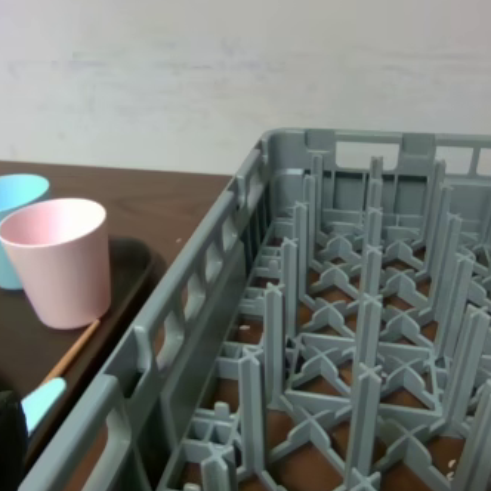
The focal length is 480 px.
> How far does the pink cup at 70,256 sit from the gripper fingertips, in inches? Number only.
11
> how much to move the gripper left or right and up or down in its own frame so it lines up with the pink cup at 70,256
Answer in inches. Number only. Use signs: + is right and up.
-5, -3
